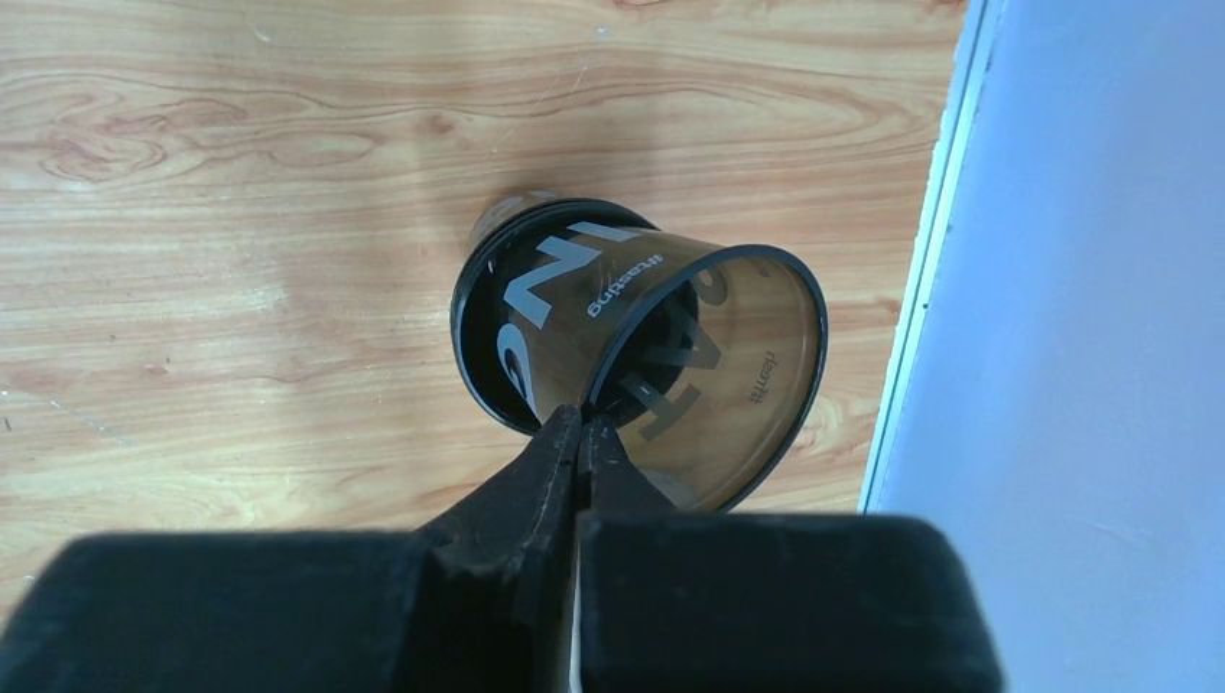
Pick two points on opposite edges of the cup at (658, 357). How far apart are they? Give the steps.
Physical span ≈ 12.5 cm
Edge pixels: (452, 301), (812, 400)
Span in pixels = √((812 − 452)² + (400 − 301)²) = 373 px
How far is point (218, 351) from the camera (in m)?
0.299
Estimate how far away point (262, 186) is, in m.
0.273
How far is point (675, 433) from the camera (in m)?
0.197
